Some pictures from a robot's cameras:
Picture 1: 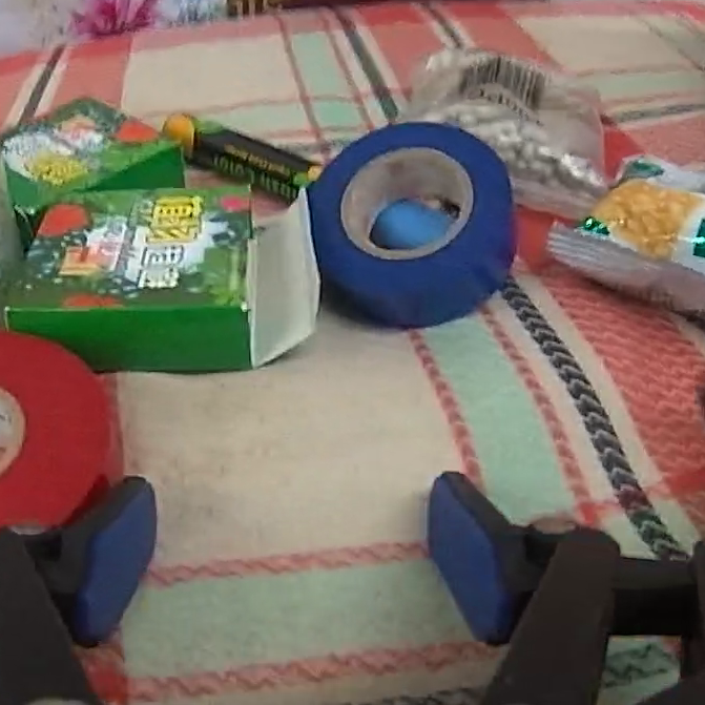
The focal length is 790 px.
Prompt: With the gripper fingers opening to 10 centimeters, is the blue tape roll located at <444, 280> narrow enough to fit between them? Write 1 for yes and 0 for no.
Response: 1

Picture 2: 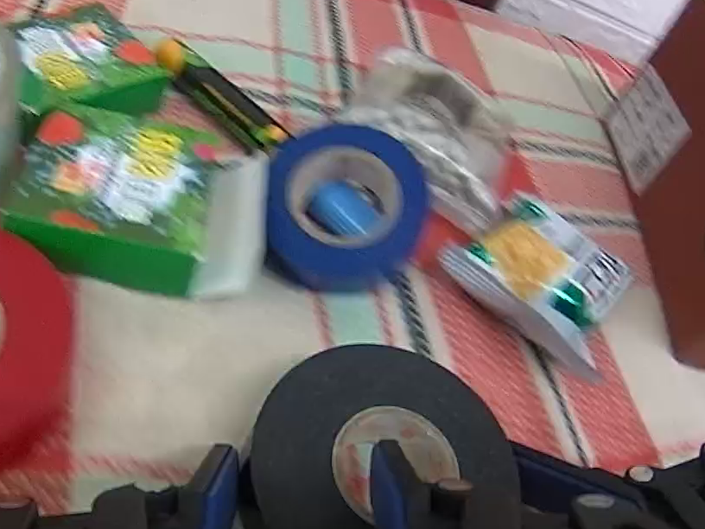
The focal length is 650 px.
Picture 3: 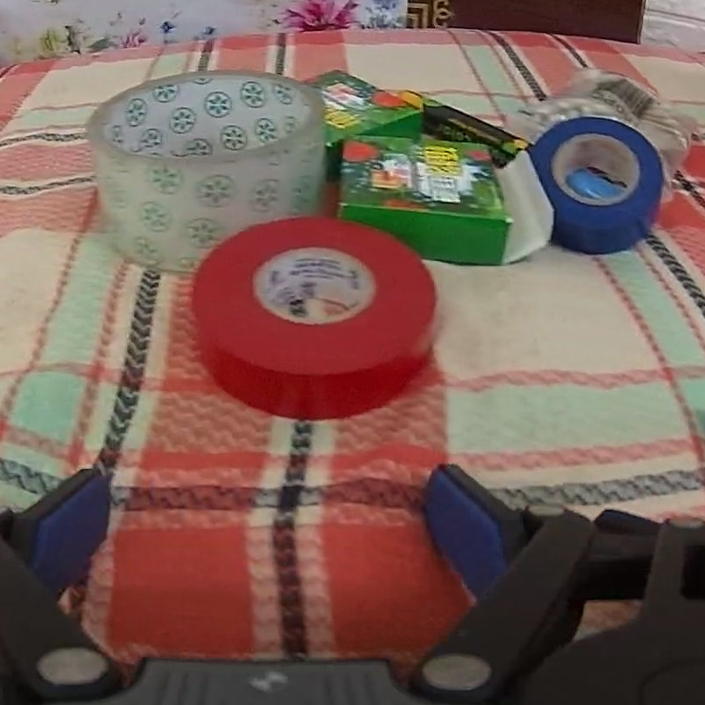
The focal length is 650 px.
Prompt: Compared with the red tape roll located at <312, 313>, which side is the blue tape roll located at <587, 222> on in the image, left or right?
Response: Right.

